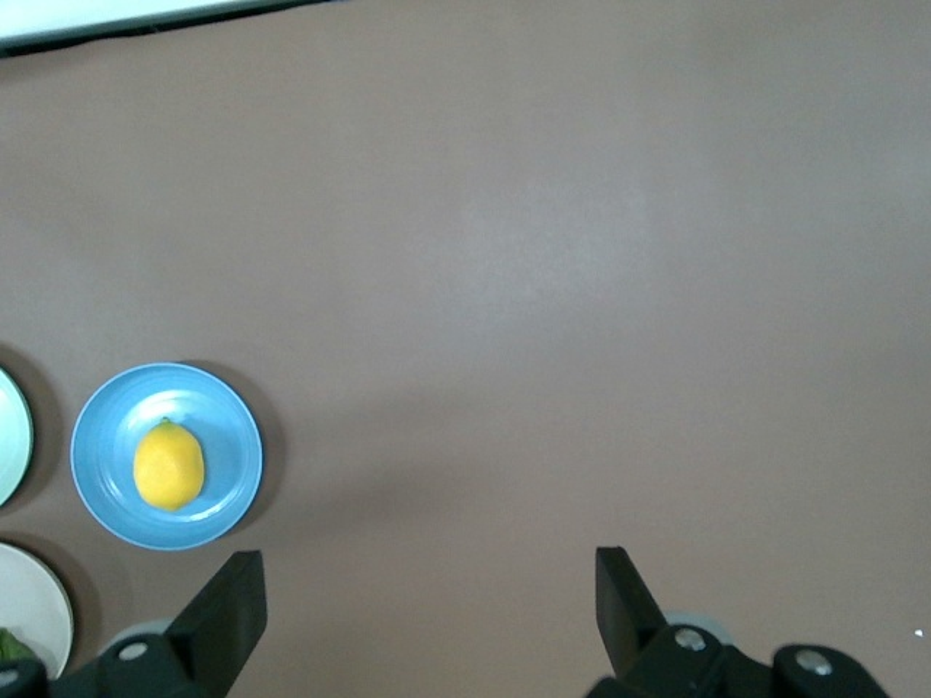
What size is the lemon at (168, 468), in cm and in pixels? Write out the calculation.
Real span ≈ 7.6 cm
Edges: (141, 440), (195, 495)
Span in the image = √((195 − 141)² + (495 − 440)²) = 77 px
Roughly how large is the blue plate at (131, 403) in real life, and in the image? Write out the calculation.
Real span ≈ 19.7 cm
Edges: (72, 457), (261, 457)
Span in the image = 261 − 72 = 189 px
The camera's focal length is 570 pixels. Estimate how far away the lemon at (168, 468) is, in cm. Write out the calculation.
Distance from the camera = focal length × real span ÷ span in the image = 570 × 7.6 ÷ 77 = 56.3 cm
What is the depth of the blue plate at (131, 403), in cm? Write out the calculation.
Distance from the camera = focal length × real span ÷ span in the image = 570 × 19.7 ÷ 189 = 59.4 cm
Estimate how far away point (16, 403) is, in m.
0.591
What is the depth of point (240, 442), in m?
0.602
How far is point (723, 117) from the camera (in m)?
0.602
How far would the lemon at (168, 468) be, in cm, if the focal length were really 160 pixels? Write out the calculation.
Distance from the camera = focal length × real span ÷ span in the image = 160 × 7.6 ÷ 77 = 15.8 cm
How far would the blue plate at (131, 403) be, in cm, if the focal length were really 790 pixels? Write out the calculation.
Distance from the camera = focal length × real span ÷ span in the image = 790 × 19.7 ÷ 189 = 82.3 cm
